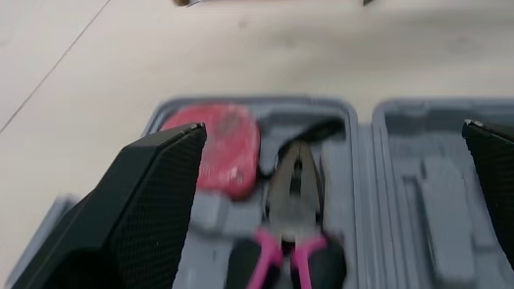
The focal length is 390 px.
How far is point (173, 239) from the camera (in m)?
0.077
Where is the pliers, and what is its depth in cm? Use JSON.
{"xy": [292, 214], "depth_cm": 18.3}
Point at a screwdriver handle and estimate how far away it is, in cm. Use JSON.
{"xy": [319, 263], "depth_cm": 15.4}
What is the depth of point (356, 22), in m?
0.340
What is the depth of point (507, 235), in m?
0.081
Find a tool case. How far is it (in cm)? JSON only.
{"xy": [430, 274], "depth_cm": 16.6}
